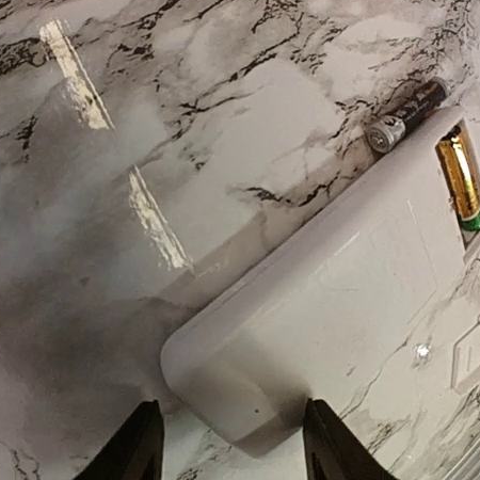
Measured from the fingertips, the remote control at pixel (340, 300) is 4.5cm away.
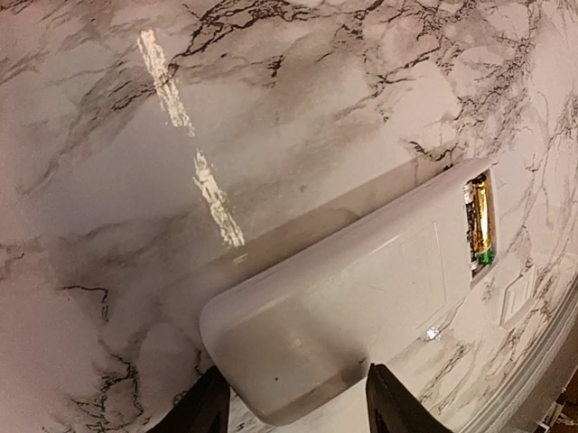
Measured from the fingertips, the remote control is 3.6cm away.
